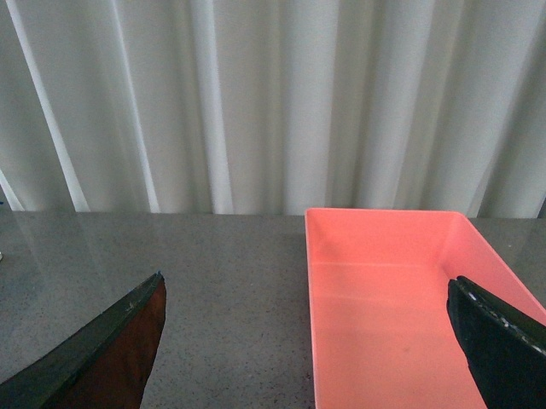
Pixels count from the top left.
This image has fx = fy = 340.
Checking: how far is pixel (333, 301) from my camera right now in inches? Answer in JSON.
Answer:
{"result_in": 19.7}
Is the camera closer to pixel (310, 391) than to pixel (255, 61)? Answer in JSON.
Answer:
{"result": true}
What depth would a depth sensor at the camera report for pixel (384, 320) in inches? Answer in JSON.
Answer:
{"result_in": 18.4}
